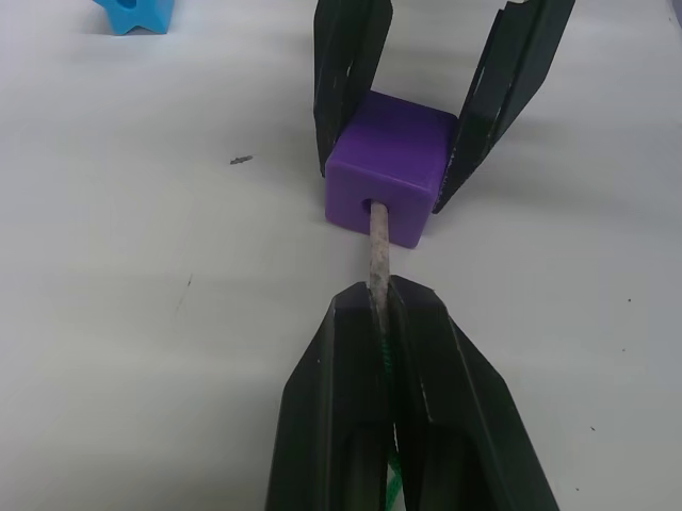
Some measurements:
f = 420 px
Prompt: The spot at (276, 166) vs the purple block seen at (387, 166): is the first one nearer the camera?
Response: no

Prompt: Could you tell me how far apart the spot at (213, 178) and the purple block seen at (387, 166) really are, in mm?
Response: It comes to 59 mm.

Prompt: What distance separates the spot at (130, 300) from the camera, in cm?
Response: It's roughly 11.3 cm from the lens.

